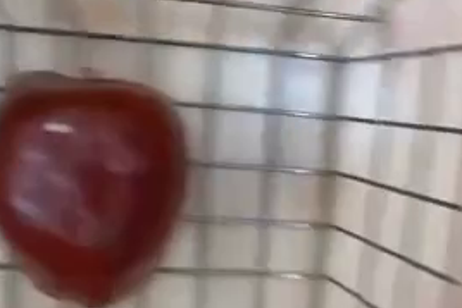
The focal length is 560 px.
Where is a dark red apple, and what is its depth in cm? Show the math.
Location: (81, 181)
Opposite edges: (71, 300), (94, 77)
Span in pixels = √((94 − 71)² + (300 − 77)²) = 224 px
Real span ≈ 7.7 cm
Distance from the camera = focal length × real span / span in pixels = 560 × 7.7 / 224 = 19.2 cm
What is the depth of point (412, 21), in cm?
25.2
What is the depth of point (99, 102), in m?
0.179
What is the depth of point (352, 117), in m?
0.257
